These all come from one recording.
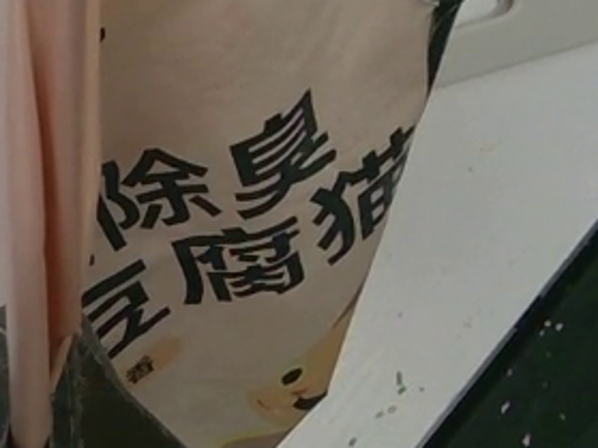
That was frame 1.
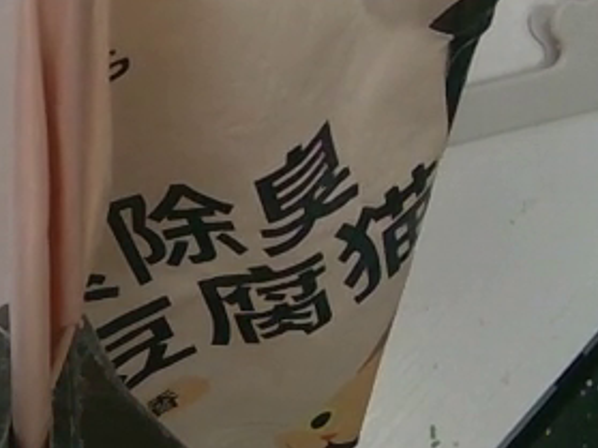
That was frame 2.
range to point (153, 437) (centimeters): 9.1
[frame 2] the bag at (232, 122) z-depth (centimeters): 15.6
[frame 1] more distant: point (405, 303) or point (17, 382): point (405, 303)
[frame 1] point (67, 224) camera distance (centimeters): 11.0
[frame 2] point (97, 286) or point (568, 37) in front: point (97, 286)
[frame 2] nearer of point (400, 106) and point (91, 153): point (91, 153)
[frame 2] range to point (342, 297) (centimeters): 20.1
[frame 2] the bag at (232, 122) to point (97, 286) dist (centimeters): 4.3
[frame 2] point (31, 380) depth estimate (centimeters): 10.4
